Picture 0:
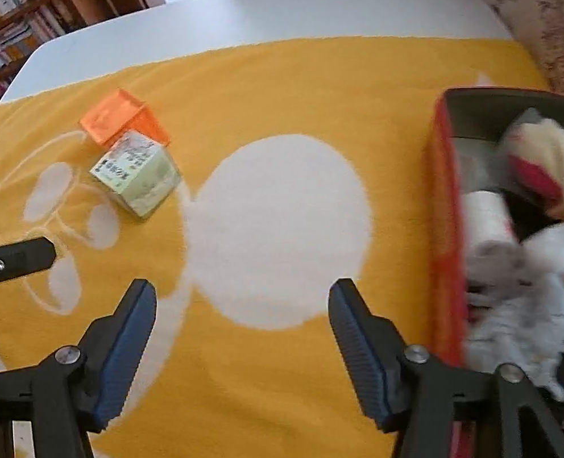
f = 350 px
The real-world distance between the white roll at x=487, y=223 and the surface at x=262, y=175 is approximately 170 mm.
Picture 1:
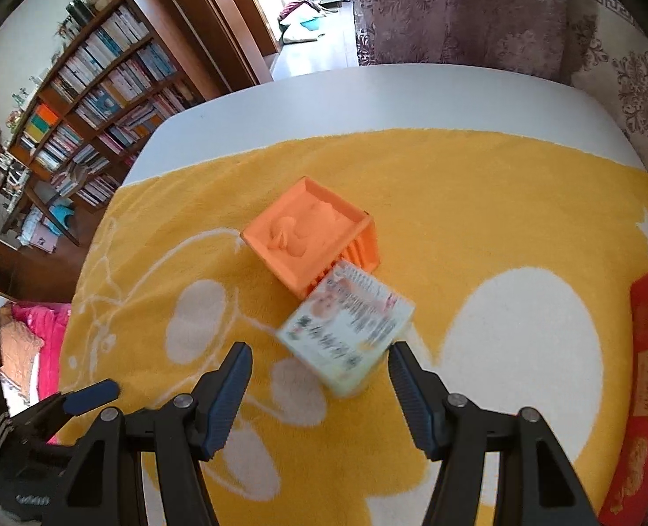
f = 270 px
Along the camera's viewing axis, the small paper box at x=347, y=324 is 117 mm out.
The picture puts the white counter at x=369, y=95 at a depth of 265 mm.
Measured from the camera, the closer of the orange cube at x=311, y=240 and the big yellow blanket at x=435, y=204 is the orange cube.
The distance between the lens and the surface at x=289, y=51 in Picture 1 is 1879 mm.
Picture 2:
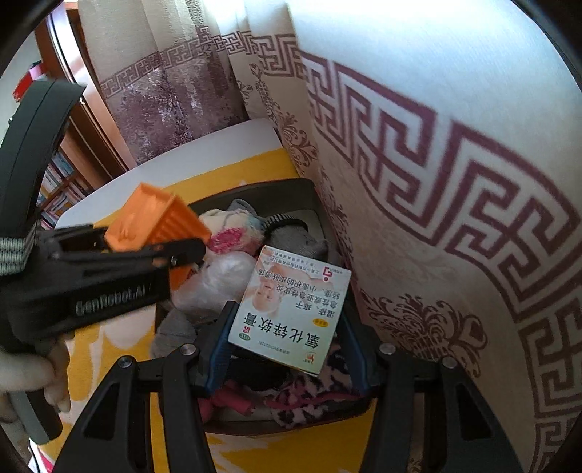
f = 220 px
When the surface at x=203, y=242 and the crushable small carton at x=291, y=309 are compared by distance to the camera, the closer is the crushable small carton at x=291, y=309.
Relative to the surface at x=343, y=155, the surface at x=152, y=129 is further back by 345 mm.
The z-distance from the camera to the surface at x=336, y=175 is 123 mm.
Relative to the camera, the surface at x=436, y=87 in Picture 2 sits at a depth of 33 mm.
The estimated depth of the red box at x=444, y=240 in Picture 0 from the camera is 193 mm.
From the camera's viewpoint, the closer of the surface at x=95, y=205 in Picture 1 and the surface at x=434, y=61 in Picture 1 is the surface at x=434, y=61 in Picture 1.
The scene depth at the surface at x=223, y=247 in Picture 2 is 176 mm.
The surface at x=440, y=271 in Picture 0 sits 196 mm from the camera.
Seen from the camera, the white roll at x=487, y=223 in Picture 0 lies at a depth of 161 mm.
